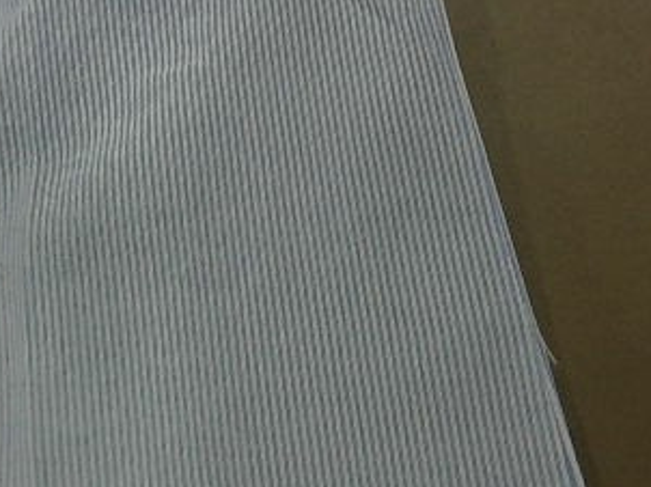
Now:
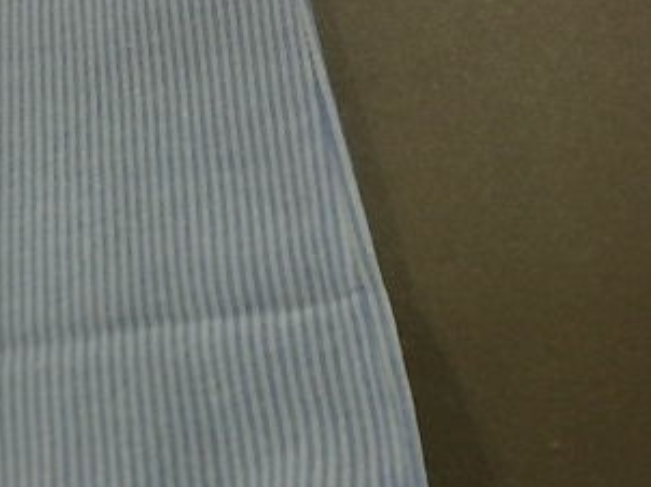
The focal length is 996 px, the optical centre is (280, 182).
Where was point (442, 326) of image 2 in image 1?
out of view
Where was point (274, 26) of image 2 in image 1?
[527, 399]
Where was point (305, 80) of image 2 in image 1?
[555, 450]
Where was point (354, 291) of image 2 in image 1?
out of view
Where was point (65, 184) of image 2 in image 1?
out of view
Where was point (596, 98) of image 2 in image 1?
out of view
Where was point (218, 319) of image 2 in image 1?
out of view
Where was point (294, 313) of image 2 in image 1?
out of view
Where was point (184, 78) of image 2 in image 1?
[458, 438]
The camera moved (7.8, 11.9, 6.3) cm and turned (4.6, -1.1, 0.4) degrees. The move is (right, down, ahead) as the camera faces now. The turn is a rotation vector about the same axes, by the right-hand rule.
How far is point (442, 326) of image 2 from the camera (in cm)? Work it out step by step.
Same point in image 1: out of view, so can't triangulate
Estimated depth ≈ 18.5 cm
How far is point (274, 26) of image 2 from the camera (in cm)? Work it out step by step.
Same point in image 1: (527, 399)
Lens distortion: small
With the camera's turn undone = (527, 399) rotated by (-4.6, 1.1, -0.4) degrees = (555, 484)
Shift in y = 484 - 26 = 458 px
Pixels from centre = 484 - 182 = 302 px
Depth = (focal length * move down - pixels from centre * move ahead) / shift = (996 * 11.9 - 302 * 6.3) / 458 = (11852.4 - 1902.6) / 458 = 9949.8 / 458 = 21.7 cm
